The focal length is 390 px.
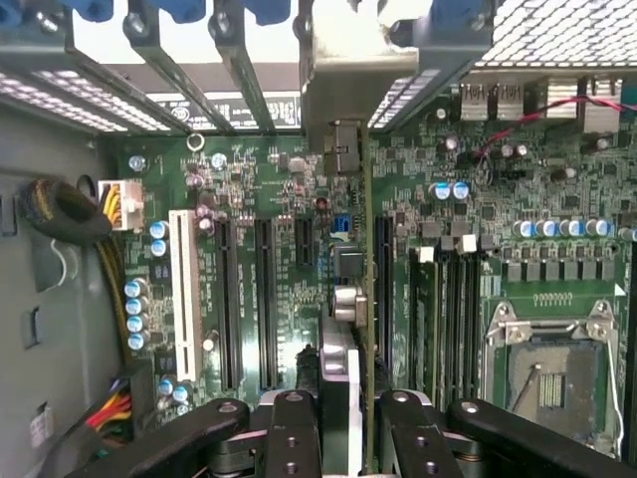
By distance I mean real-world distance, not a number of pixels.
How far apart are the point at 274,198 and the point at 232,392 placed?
107 millimetres

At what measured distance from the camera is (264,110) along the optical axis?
0.518 feet

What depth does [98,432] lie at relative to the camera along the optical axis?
0.538 feet

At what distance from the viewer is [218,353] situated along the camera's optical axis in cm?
20.7

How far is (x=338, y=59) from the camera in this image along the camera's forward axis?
3.54 inches

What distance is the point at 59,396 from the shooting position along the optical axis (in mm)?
162

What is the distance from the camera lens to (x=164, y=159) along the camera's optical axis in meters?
0.201

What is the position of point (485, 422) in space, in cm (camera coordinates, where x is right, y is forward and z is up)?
(4.0, 9.2, -4.3)

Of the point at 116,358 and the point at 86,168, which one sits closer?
the point at 86,168

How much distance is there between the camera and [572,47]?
5.75 inches

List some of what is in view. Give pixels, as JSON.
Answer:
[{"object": "gpu", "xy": [348, 298]}]

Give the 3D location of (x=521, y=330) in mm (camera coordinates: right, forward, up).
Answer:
(109, 208, -46)

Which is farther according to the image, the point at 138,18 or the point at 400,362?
the point at 400,362

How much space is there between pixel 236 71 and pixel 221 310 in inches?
5.09

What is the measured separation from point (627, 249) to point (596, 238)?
18 mm

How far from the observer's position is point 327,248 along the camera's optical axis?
207mm

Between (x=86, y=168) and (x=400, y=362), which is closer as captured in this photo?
(x=86, y=168)

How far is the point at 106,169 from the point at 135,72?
0.104 meters
